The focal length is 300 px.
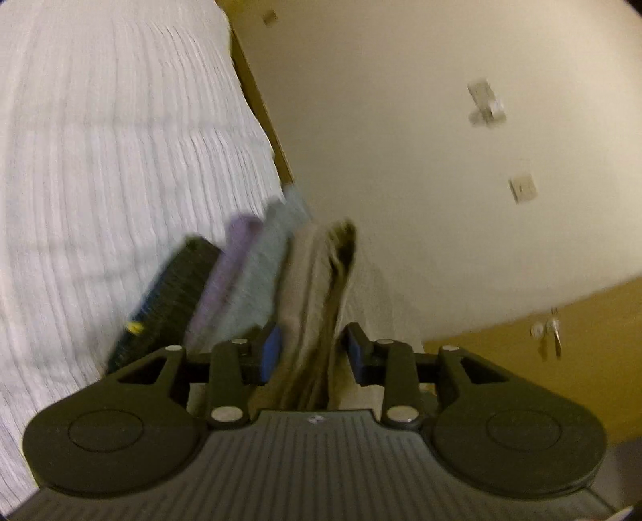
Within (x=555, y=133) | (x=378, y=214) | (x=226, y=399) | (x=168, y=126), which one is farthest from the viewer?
(x=378, y=214)

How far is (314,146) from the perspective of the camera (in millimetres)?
1284

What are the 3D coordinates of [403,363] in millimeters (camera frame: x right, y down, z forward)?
(27, 33, 86)

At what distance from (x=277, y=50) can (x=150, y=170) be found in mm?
1316

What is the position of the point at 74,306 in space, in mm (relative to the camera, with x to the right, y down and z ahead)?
(-250, 49, 228)

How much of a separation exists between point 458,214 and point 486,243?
157mm

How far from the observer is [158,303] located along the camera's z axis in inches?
10.55

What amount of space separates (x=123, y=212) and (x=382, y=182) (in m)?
1.029

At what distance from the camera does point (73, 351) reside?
0.215 meters

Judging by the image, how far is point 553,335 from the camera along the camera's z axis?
801 mm

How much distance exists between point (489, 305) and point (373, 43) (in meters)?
1.195

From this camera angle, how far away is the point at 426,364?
0.304ft

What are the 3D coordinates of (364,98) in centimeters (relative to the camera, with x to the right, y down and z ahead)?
(20.0, -66.7, 110.3)

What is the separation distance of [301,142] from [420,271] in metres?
0.785

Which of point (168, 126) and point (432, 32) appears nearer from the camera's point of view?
point (168, 126)

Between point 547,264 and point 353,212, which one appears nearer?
point 547,264

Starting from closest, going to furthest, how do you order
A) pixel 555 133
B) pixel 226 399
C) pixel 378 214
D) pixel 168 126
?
pixel 226 399, pixel 168 126, pixel 555 133, pixel 378 214

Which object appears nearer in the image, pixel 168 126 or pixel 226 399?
pixel 226 399

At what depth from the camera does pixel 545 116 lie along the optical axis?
0.751 meters

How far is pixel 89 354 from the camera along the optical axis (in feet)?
0.748

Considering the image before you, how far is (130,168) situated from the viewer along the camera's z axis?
30.9 cm

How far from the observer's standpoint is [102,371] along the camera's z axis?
0.765 feet

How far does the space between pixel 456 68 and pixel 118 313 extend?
1254mm
